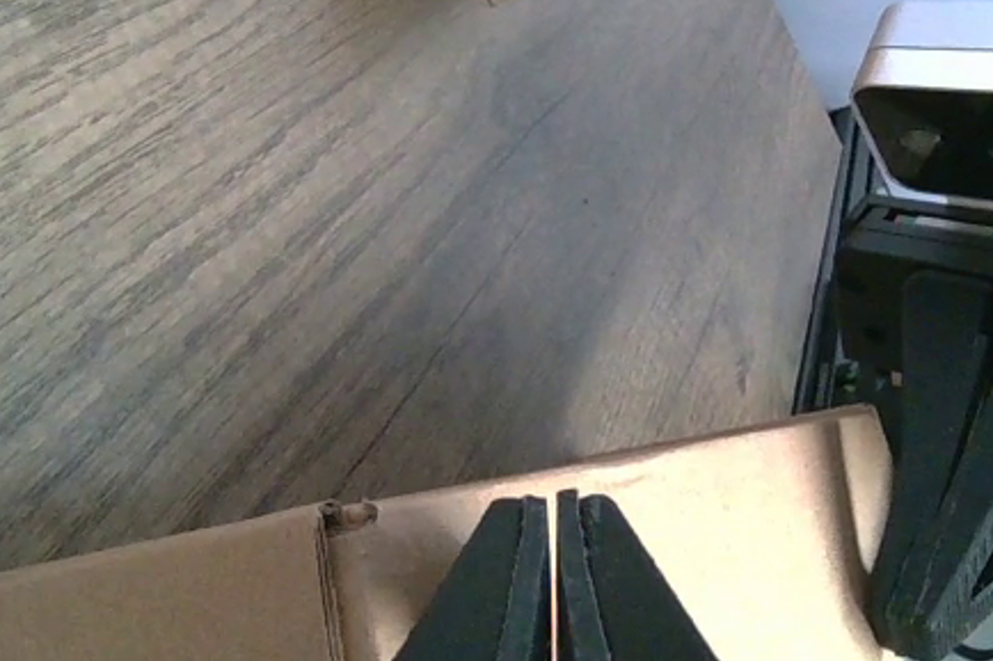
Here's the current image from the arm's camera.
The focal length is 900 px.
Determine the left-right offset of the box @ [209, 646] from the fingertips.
left by 3.6 cm

